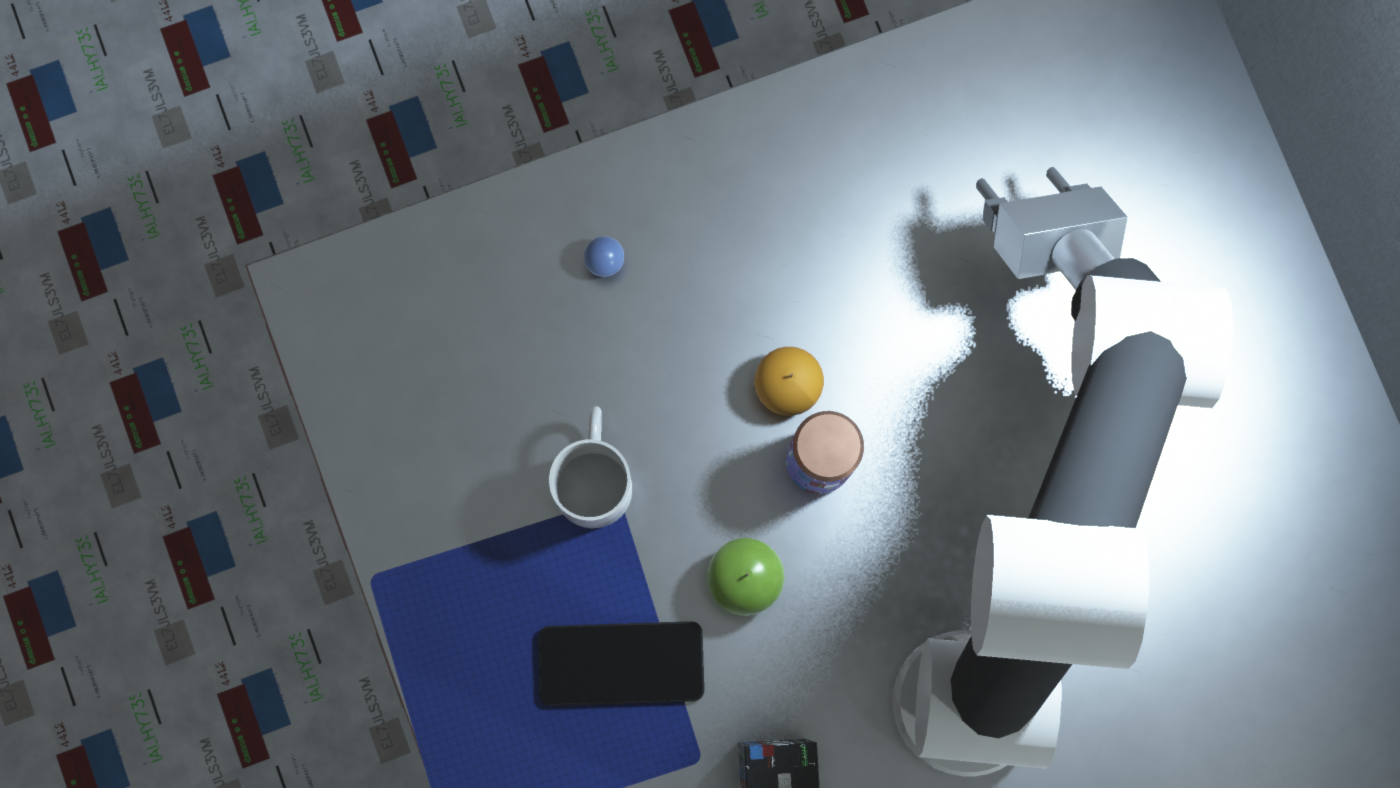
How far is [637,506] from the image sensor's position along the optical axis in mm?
1994

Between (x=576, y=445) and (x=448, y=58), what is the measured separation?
1.109 m

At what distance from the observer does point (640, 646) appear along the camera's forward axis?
1966mm

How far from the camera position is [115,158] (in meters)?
2.836

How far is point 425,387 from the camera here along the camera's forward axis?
2008 millimetres

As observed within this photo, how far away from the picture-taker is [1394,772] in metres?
1.968

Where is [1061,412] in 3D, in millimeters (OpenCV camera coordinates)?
(355, 18, 2014)

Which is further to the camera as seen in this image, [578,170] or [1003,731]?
[578,170]

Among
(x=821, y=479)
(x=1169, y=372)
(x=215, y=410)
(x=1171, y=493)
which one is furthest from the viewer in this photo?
(x=215, y=410)

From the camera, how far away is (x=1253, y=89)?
2.065m

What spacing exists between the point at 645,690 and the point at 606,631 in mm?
67

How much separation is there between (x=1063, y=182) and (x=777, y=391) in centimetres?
33.3

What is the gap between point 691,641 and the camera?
1967 millimetres

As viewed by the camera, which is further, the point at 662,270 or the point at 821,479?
the point at 662,270

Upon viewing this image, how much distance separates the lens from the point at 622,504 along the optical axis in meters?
1.908

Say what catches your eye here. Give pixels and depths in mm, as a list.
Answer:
- phone [621, 663]: 1963 mm
- can [824, 452]: 1882 mm

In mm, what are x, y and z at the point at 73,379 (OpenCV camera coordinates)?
(-853, -20, 2791)

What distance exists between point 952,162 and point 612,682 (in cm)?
61.5
